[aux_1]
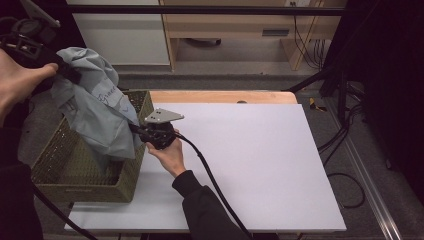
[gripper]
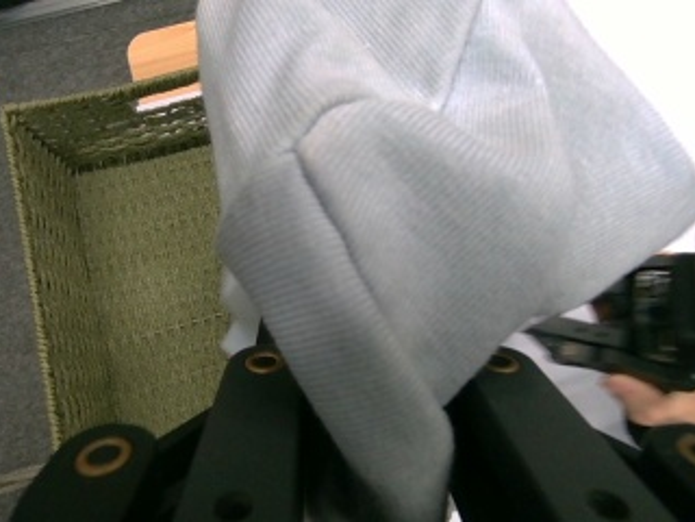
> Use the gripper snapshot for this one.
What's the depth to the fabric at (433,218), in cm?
~6.7 cm
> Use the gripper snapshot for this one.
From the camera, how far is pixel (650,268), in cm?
~27.6 cm
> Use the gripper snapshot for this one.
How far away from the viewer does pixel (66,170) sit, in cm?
~43.6 cm
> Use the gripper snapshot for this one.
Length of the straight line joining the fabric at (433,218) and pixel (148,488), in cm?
~5.2 cm
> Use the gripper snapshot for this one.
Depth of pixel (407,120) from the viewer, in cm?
~6.6 cm
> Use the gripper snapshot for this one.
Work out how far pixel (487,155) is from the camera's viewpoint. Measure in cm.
~6.8 cm
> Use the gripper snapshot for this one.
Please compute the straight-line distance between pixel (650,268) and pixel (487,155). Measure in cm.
~25.7 cm
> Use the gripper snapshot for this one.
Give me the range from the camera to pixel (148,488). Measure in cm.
~5.8 cm
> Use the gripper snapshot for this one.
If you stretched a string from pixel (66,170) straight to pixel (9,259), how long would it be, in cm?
~87.9 cm
